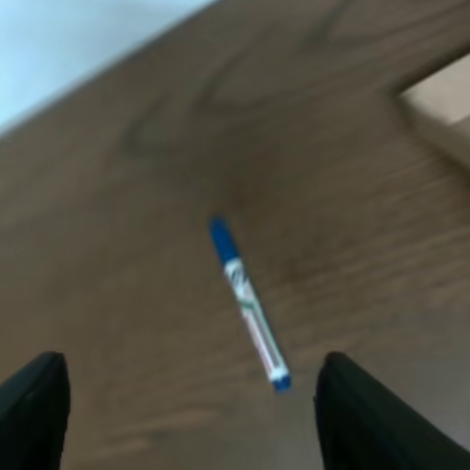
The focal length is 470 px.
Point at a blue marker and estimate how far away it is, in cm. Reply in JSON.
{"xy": [252, 314], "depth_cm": 35.0}
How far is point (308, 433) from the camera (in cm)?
32.9
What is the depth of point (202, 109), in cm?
43.2
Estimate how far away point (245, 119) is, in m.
0.413
